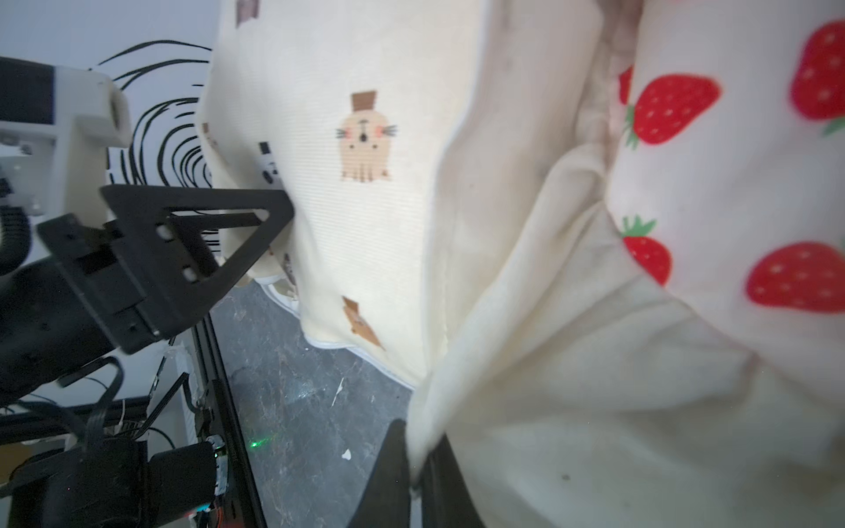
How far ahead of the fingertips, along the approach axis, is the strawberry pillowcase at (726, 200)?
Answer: 0.4 inches.
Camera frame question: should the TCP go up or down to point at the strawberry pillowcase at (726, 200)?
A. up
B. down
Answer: A. up
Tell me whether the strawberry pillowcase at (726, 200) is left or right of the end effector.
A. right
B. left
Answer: A. right
